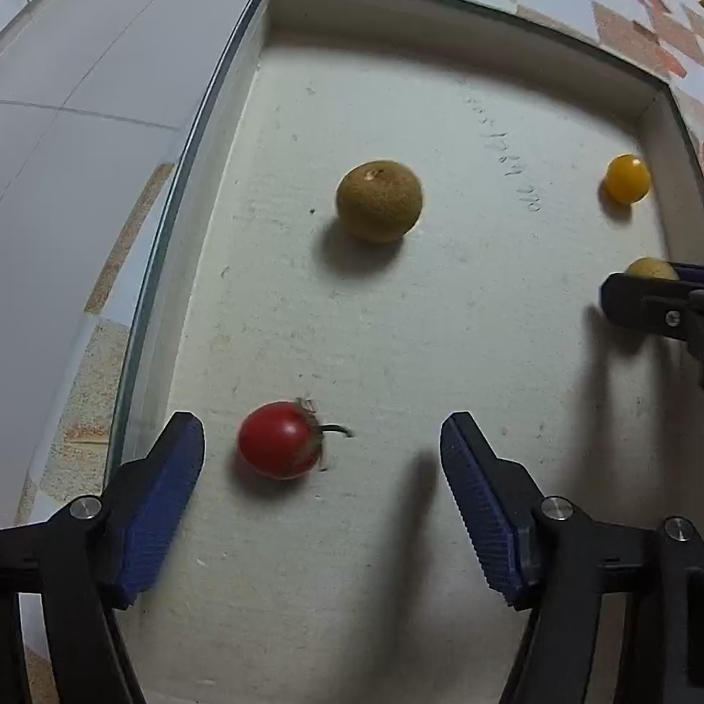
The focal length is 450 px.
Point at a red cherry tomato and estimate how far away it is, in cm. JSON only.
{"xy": [279, 440], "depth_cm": 11.1}
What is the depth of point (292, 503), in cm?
12.4
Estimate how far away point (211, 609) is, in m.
0.11
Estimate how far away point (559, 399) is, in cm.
13.7
